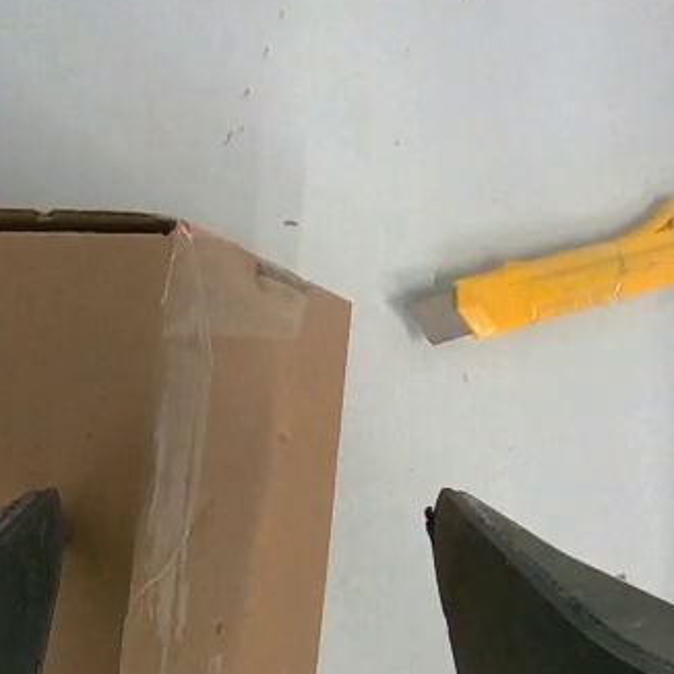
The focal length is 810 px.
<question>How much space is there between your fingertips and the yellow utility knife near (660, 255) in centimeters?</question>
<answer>24.5 centimetres</answer>
